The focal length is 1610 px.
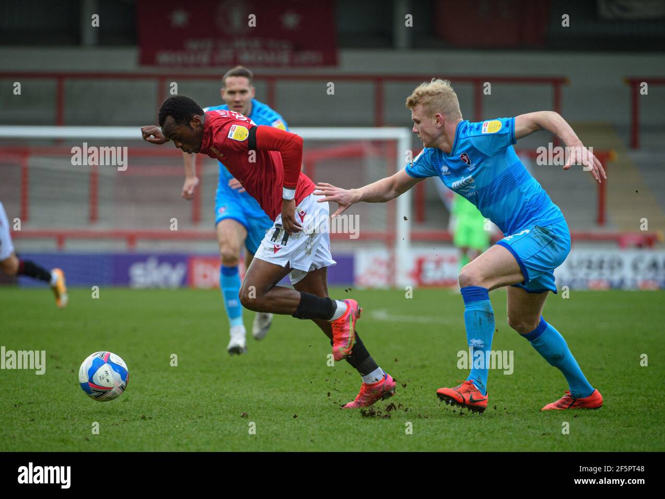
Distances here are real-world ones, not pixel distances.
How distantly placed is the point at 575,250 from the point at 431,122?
91.2ft

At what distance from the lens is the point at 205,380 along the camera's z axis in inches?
473

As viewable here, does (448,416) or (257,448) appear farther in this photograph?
(448,416)

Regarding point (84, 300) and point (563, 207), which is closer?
point (84, 300)

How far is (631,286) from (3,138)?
16.3 metres

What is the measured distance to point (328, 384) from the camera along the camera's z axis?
11.8m

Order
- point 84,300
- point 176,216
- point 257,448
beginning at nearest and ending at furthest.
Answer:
point 257,448 < point 84,300 < point 176,216

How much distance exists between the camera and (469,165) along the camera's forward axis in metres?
9.42

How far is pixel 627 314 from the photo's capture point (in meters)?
22.4

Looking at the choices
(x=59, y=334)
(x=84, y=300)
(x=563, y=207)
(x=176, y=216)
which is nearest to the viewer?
(x=59, y=334)

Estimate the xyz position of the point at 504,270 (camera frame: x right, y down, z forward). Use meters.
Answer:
(0.97, 0.12, 9.09)

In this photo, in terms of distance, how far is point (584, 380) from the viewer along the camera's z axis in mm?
9798

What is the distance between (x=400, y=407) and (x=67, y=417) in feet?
6.77

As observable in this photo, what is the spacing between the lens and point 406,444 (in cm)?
781

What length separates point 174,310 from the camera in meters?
23.6

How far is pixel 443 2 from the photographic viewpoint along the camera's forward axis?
157 ft

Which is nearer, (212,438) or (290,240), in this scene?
(212,438)

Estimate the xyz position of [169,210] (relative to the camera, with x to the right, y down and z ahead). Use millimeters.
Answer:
(-3959, -952, 39216)

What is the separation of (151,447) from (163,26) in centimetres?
3852

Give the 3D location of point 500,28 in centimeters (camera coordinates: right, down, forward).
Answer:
(488, -643, 4697)

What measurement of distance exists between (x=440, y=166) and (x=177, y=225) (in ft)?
94.3

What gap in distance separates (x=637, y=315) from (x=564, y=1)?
30.3m

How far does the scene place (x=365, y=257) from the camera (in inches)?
1373
